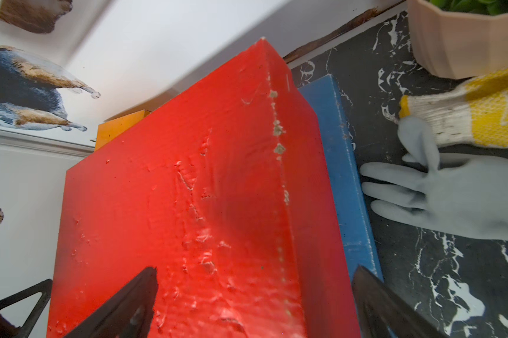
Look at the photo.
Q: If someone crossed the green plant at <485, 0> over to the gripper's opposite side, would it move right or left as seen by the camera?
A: left
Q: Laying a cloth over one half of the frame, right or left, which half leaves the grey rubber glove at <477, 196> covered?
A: right
